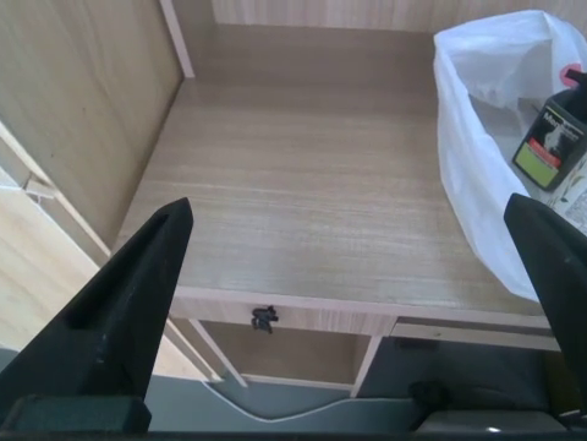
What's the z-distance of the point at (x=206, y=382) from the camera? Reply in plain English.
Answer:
The camera is separated from the point at (x=206, y=382) by 100.4 centimeters.
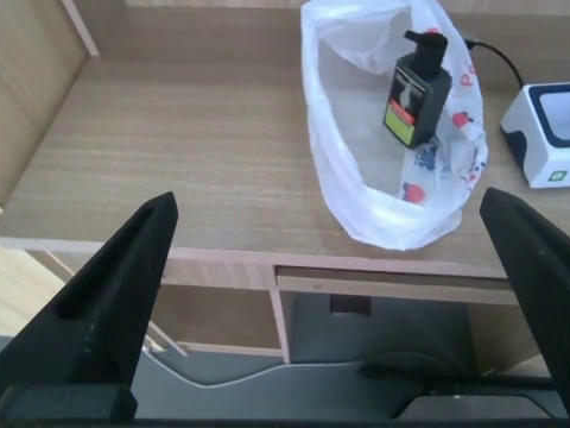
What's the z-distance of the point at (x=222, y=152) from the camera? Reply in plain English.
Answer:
The camera is separated from the point at (x=222, y=152) by 48.5 centimeters.
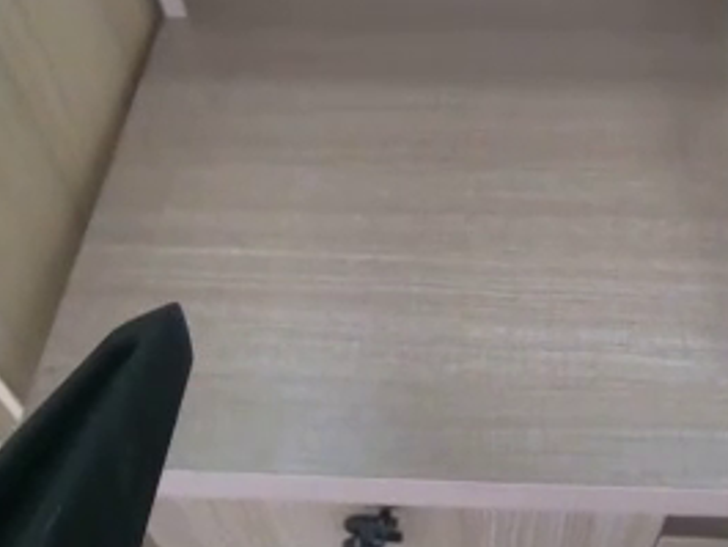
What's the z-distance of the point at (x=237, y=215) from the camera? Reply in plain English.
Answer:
The camera is separated from the point at (x=237, y=215) by 49.5 centimeters.
